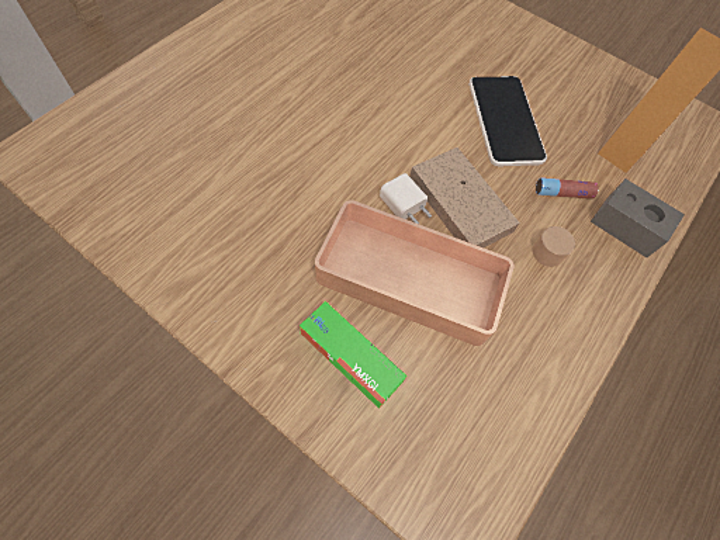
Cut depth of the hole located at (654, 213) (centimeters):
1
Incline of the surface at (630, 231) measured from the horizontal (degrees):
90
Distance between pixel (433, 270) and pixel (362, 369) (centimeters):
15
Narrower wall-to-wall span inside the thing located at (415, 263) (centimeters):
9
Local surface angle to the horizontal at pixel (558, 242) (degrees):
0
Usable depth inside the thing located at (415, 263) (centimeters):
3
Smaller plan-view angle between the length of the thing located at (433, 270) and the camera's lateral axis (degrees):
22
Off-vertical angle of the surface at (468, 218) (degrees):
90
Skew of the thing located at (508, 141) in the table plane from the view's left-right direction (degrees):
84
